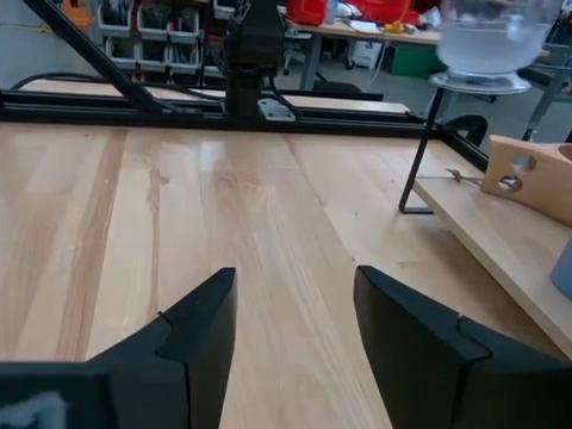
For pixel (2, 145) versus pixel (197, 255), the deeper object is pixel (2, 145).
In this photo, of pixel (455, 287) and pixel (191, 70), the one closer to the camera is pixel (455, 287).
The scene depth at pixel (539, 125) is one hundred thirty-eight inches.
The distance between the lens and pixel (400, 145) is twenty-six inches.
